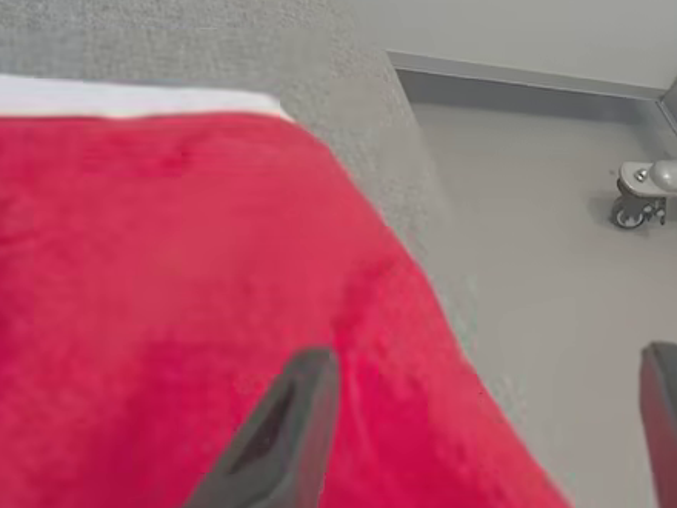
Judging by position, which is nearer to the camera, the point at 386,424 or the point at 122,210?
the point at 386,424

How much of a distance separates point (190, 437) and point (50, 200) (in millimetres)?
78

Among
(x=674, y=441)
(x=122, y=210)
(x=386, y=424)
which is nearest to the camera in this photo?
(x=674, y=441)

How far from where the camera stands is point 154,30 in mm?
274

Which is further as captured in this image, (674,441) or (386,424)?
(386,424)

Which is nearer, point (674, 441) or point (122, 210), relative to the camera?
point (674, 441)

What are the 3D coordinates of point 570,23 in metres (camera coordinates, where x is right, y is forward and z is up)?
(0.229, 0.741, 0.230)

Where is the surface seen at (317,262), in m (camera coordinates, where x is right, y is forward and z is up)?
(-0.006, 0.219, -0.003)

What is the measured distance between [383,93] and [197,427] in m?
0.166

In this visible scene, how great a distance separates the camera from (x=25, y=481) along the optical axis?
0.164m

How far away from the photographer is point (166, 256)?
209 millimetres

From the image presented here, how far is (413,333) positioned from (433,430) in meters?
0.031

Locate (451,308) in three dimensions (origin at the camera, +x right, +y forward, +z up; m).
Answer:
(0.035, 0.236, -0.017)

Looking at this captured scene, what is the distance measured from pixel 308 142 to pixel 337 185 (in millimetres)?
20

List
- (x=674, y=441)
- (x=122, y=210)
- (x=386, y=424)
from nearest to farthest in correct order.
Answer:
1. (x=674, y=441)
2. (x=386, y=424)
3. (x=122, y=210)

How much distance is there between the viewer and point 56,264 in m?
0.200

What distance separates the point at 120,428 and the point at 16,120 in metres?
0.099

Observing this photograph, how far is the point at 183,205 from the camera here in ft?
0.729

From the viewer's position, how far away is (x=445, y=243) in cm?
25.5

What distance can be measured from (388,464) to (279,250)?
69 millimetres

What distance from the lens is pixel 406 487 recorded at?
0.594 feet

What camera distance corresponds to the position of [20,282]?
19.5 cm

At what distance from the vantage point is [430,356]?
8.20 inches
